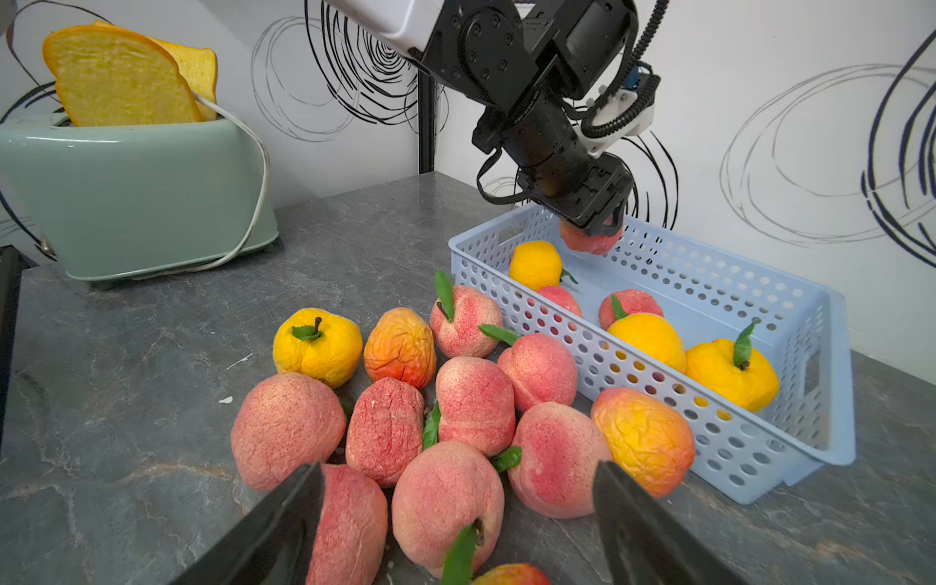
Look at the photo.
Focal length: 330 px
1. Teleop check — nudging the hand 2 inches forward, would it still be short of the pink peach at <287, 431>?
yes
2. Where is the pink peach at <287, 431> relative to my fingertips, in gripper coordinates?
4.4 inches left / 3.3 inches down / 3.5 inches forward
